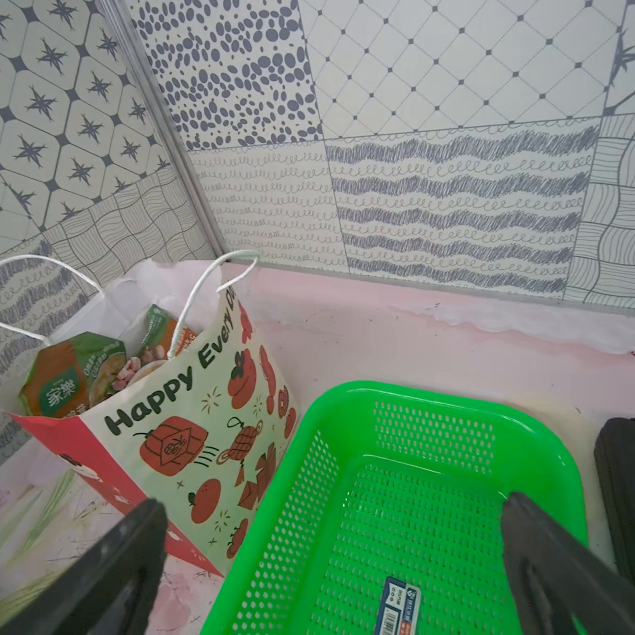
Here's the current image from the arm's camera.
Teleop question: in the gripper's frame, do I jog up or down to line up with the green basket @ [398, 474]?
down

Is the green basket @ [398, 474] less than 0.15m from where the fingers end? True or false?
false

